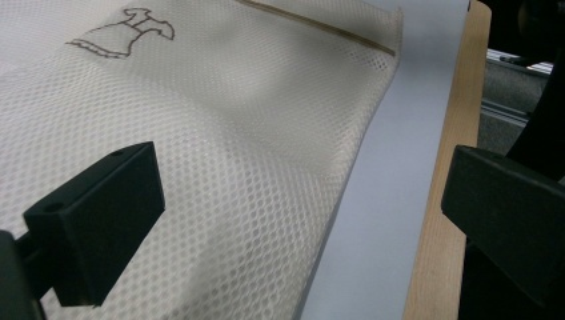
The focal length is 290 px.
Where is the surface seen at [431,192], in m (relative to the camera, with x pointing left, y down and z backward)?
(-0.101, 0.022, -0.196)

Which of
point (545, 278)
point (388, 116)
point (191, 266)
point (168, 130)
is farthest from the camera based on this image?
point (388, 116)

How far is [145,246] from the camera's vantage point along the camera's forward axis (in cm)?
13.2

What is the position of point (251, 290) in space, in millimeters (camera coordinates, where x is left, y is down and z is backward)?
(14, 58, -128)

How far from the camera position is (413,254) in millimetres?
161

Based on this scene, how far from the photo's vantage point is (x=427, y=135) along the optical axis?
8.28 inches

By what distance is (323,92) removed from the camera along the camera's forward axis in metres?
0.22

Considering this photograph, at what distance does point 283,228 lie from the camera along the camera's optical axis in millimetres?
143

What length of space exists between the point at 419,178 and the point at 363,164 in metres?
0.04

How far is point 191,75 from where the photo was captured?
21.1cm

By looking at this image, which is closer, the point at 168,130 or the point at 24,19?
the point at 168,130

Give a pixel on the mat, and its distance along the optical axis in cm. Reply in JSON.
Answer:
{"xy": [380, 226], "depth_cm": 16.8}

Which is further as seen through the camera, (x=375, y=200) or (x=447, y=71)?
(x=447, y=71)

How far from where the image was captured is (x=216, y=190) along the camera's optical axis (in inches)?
5.84

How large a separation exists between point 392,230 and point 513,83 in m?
1.45

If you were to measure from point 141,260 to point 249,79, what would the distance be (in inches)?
5.70

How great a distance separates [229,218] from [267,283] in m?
0.04

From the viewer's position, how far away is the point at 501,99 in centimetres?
115.6
